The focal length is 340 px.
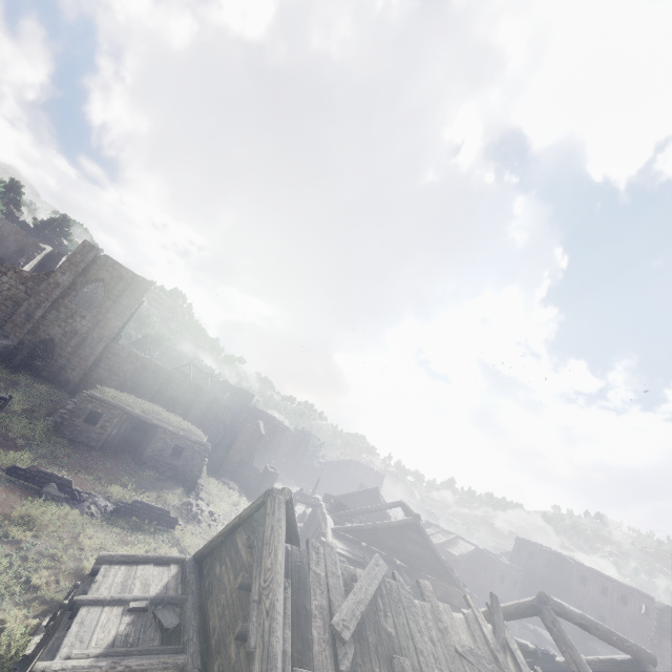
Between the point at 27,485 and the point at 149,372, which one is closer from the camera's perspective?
the point at 27,485

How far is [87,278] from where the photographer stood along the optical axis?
2781 centimetres

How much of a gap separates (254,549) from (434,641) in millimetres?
4263

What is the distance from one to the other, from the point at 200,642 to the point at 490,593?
7127 millimetres

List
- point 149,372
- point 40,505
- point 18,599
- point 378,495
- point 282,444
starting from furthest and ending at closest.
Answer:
point 282,444 → point 378,495 → point 149,372 → point 40,505 → point 18,599

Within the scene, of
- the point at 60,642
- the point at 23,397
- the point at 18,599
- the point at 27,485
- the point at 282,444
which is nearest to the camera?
the point at 60,642

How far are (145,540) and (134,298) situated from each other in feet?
67.3

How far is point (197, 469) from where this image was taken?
76.5 ft

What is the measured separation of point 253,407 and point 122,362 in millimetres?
31123

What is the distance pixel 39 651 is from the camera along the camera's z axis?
855 cm

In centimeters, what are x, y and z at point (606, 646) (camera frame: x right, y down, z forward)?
(2650, 3042, 3294)

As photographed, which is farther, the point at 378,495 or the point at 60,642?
the point at 378,495

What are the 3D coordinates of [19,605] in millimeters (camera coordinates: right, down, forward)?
(-9437, 8028, 10016)

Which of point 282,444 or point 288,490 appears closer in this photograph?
point 288,490

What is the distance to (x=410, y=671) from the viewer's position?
19.5 feet

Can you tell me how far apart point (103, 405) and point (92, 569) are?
1472 centimetres

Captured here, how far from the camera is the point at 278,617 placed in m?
5.32

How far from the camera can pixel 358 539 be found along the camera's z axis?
19.7m

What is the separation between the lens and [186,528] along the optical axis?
58.7 ft

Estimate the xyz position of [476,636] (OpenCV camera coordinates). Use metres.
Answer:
(3.20, 6.86, 7.66)

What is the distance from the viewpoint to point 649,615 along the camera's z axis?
115 feet

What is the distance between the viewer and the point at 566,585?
35812 millimetres

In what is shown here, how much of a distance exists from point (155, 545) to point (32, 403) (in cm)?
1338
